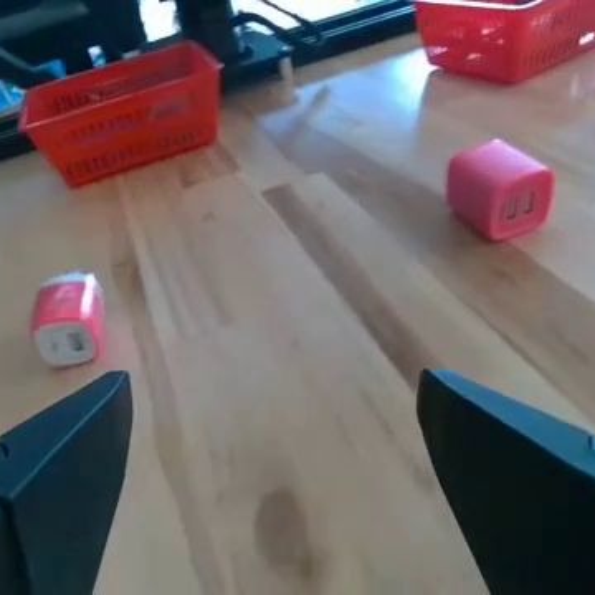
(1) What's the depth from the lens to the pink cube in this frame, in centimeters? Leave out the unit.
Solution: 24.4
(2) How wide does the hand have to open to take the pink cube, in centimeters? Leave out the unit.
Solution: 5.2
